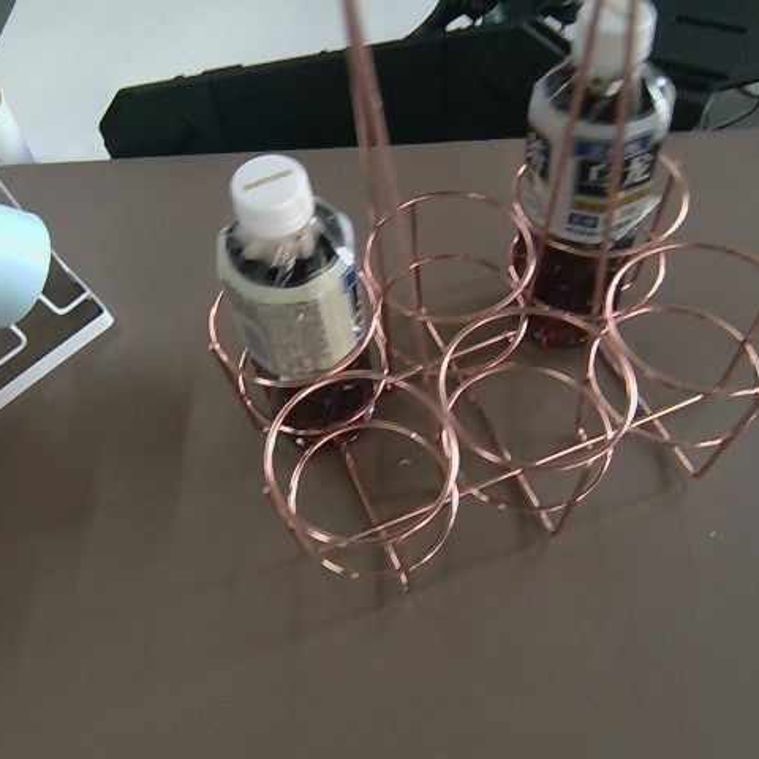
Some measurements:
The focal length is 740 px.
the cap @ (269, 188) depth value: 33.4 cm
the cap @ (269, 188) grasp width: 3.6 cm
